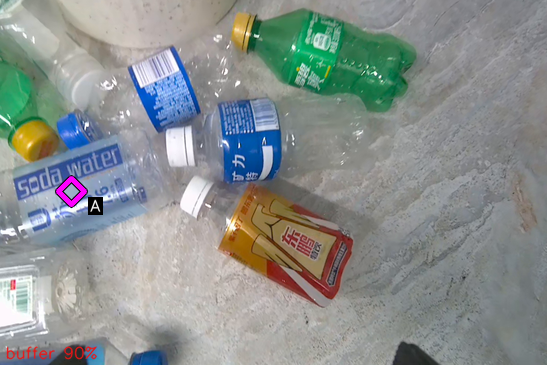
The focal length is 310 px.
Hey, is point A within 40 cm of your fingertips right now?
yes
